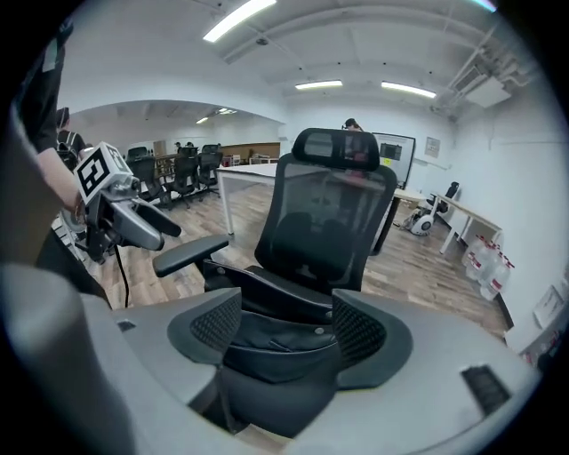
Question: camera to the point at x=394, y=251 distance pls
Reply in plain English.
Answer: The point at x=394, y=251 is at a depth of 1.41 meters.

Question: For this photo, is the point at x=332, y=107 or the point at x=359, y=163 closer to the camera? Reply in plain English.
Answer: The point at x=332, y=107 and the point at x=359, y=163 differ in depth, and the closer of them is the point at x=359, y=163.

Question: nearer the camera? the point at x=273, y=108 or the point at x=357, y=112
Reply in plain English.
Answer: From the camera's viewpoint, the closer of the point at x=273, y=108 and the point at x=357, y=112 is the point at x=357, y=112.

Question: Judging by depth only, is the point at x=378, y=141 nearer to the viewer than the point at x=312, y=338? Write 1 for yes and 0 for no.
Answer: 0

